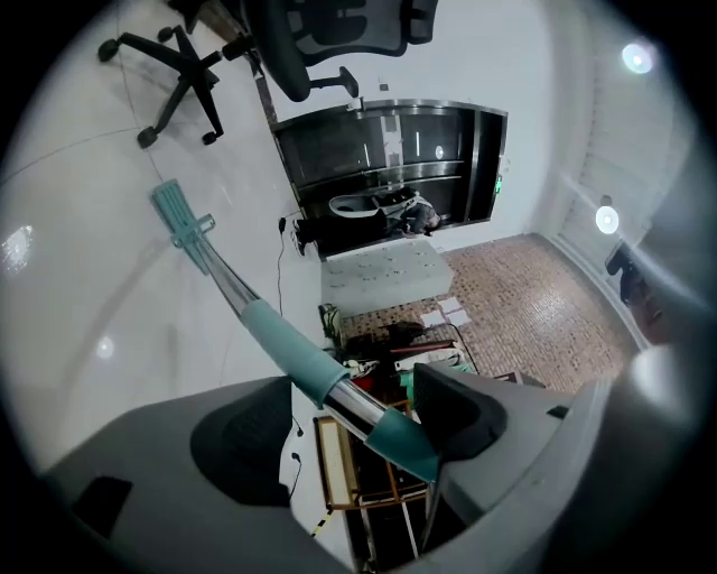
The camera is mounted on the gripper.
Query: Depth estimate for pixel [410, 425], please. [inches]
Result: 3.2 in.
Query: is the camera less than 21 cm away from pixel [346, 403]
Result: Yes.
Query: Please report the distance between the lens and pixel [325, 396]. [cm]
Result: 9.7 cm.
